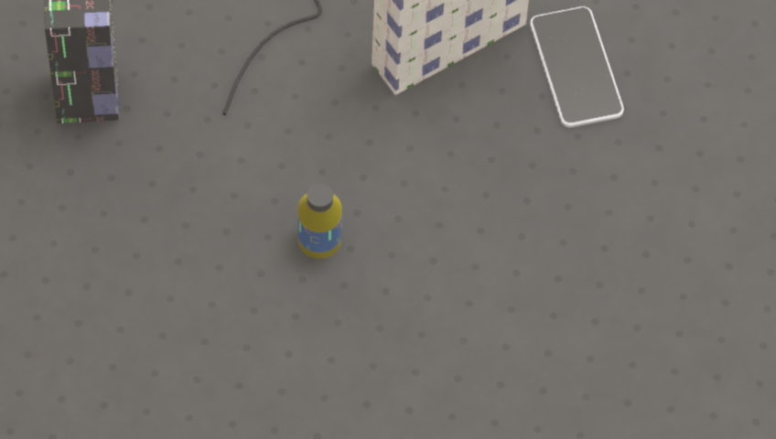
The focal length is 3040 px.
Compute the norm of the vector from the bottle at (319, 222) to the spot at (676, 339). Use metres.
~0.43m.
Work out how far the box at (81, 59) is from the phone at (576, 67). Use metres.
~0.60m.
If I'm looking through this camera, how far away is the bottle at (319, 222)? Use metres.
~3.45m.
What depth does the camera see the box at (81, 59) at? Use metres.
~3.48m.
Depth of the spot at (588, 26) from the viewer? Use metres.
~3.67m.
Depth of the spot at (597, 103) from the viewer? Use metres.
~3.62m.
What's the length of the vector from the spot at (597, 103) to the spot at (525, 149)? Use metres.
~0.11m.
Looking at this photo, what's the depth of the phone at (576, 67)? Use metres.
~3.65m.
